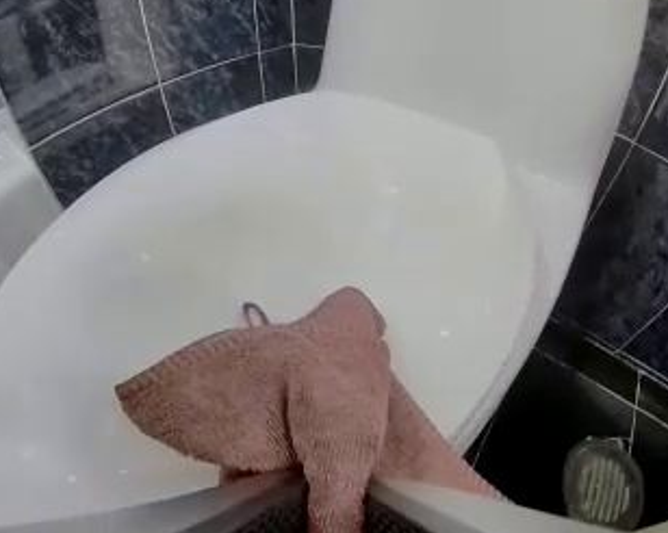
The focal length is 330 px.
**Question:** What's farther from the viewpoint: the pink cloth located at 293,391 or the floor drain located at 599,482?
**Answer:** The floor drain, I'd say.

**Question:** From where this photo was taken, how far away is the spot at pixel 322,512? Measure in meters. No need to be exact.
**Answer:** 0.08 meters.

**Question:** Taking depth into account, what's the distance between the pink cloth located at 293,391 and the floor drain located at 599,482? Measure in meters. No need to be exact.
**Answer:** Around 0.68 meters, point to point.

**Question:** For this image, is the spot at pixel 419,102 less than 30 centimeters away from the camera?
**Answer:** No

